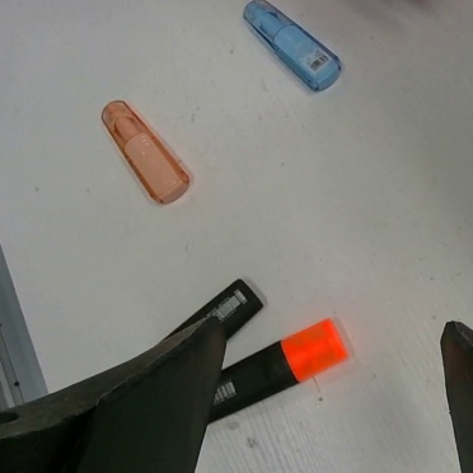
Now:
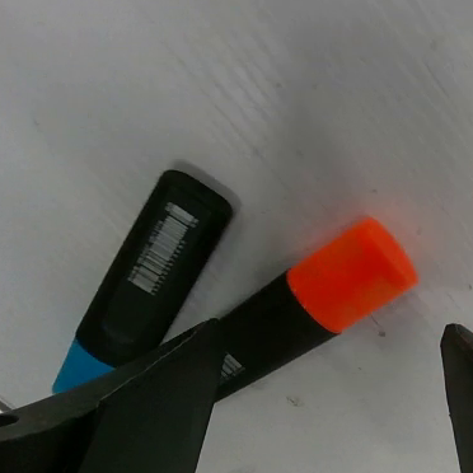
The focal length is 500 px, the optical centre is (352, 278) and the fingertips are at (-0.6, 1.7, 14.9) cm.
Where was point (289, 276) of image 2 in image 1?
[283, 342]
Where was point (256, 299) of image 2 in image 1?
[259, 353]
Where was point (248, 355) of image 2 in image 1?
[242, 386]
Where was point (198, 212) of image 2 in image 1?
[249, 297]
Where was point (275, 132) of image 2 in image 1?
[296, 274]
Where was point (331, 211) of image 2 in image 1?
[313, 317]
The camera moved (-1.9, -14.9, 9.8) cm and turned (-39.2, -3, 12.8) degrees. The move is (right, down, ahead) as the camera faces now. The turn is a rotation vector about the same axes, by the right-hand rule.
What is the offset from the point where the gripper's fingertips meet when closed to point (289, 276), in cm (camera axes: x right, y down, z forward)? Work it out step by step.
Match in image 1: (283, 342)
Lens distortion: small
With the camera's turn undone = (283, 342) rotated by (39.2, 3, -12.8) degrees = (277, -15)
Shift in y = -15 - 276 = -291 px
Pixels from centre = -15 - 278 = -293 px
Depth = (focal length * move down - pixels from centre * move ahead) / shift = (500 * (-14.9) - (-293) * 9.8) / (-291) = (-7450 - (-2871.4)) / (-291) = -4578.6 / (-291) = 15.7 cm
Right of the camera = (x - centre x) * depth / focal length = (289 - 352) * 15.7 / 500 = -2.0 cm
Down from the camera = (y - centre y) * depth / focal length = (276 - 278) * 15.7 / 500 = -0.1 cm
Offset = (right, down, depth) - fingertips = (-2.0, -0.1, 15.7) - (-0.6, 1.7, 14.9) = (-1.4, -1.8, 0.8) cm
Between the fingers? no
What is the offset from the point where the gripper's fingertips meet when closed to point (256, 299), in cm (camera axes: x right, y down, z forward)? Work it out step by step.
Match in image 1: (259, 353)
Lens distortion: small
With the camera's turn undone = (259, 353) rotated by (39.2, 3, -12.8) degrees = (255, 6)
Shift in y = 6 - 299 = -293 px
Pixels from centre = 6 - 278 = -272 px
Depth = (focal length * move down - pixels from centre * move ahead) / shift = (500 * (-14.9) - (-272) * 9.8) / (-293) = (-7450 - (-2665.6)) / (-293) = -4784.4 / (-293) = 16.3 cm
Right of the camera = (x - centre x) * depth / focal length = (256 - 352) * 16.3 / 500 = -3.1 cm
Down from the camera = (y - centre y) * depth / focal length = (299 - 278) * 16.3 / 500 = 0.7 cm
Offset = (right, down, depth) - fingertips = (-3.1, 0.7, 16.3) - (-0.6, 1.7, 14.9) = (-2.5, -1.0, 1.4) cm
Between the fingers? no
